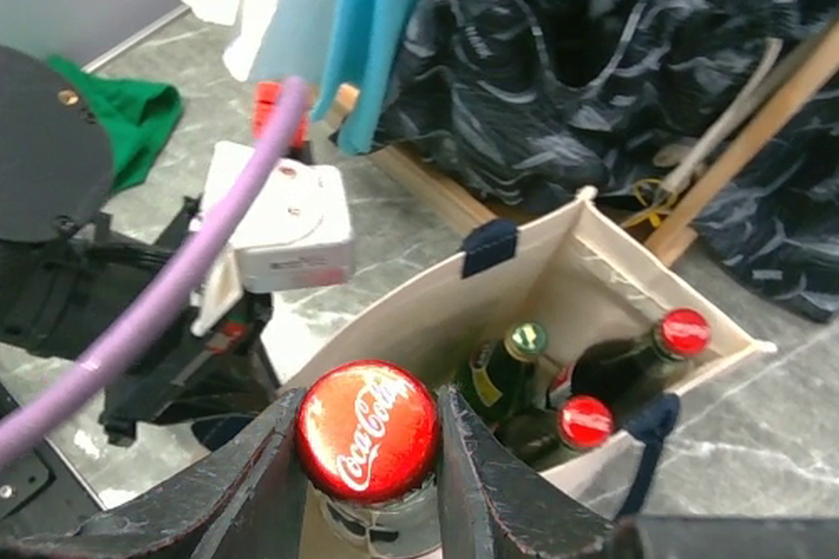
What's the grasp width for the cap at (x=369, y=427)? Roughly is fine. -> 3 cm
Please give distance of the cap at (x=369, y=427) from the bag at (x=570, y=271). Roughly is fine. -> 38 cm
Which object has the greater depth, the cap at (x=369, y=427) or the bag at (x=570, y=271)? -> the bag
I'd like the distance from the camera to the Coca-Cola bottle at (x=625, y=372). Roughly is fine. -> 41 cm
